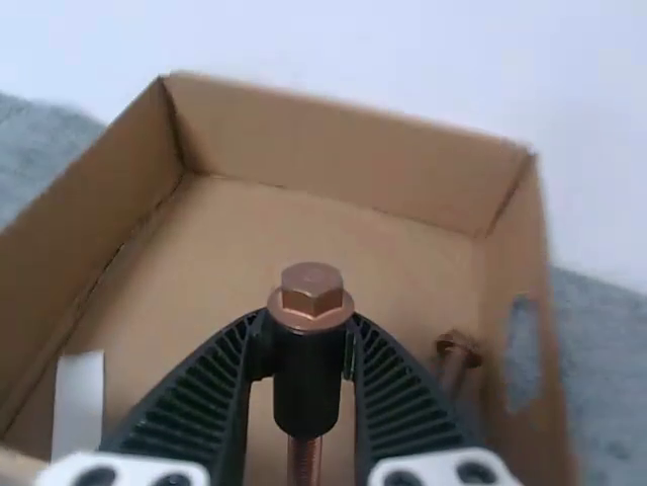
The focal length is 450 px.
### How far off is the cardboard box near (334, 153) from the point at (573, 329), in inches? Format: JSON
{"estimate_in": 6.3}

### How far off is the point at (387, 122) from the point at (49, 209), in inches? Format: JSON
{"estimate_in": 6.3}

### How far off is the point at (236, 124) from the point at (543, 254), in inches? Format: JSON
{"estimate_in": 6.8}

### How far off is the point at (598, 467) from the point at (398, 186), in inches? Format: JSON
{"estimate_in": 6.5}

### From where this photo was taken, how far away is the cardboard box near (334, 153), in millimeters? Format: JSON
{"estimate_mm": 257}

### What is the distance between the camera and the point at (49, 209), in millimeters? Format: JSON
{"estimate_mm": 183}

